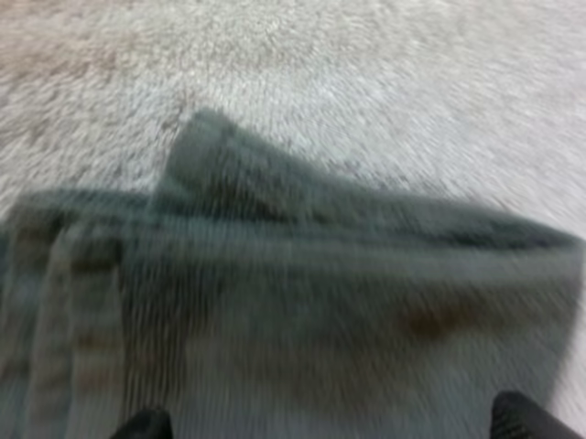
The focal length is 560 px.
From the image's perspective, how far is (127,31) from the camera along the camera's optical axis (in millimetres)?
168

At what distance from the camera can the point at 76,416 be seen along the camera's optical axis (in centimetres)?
11.5

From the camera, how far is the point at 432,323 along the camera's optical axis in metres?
0.130

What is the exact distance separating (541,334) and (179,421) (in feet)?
0.288

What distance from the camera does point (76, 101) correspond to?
0.552 ft

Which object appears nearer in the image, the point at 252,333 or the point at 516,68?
the point at 252,333

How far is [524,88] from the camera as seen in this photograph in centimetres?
17.7

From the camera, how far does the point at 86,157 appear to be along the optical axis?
16.6 centimetres

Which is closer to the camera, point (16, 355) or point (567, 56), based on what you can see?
point (16, 355)

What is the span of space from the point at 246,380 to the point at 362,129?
9.0 centimetres

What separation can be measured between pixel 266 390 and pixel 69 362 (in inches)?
1.64

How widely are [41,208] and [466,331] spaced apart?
3.91 inches

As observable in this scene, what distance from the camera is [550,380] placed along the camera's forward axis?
5.50 inches

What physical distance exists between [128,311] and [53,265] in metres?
0.018

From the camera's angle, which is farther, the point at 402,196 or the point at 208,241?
the point at 402,196

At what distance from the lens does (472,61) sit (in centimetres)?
17.4

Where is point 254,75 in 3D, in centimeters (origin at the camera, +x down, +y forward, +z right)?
(-4.7, 17.2, -1.6)

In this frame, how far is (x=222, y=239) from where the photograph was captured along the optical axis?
0.398 ft

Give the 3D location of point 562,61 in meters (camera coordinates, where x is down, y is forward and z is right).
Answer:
(-0.053, 0.176, 0.081)

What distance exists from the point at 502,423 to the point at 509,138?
12.1 centimetres

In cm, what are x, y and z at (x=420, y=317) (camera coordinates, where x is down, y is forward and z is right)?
(2.1, 12.9, 2.7)
